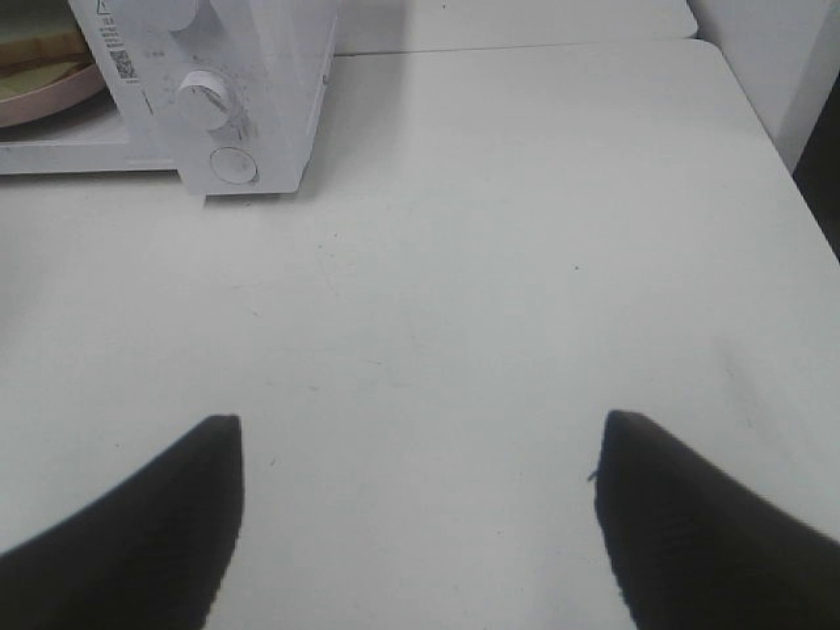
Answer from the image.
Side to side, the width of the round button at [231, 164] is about 1.4 inches.
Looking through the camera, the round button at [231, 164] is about 20.3 inches away.
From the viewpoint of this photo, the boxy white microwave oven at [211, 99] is 17.8 inches away.
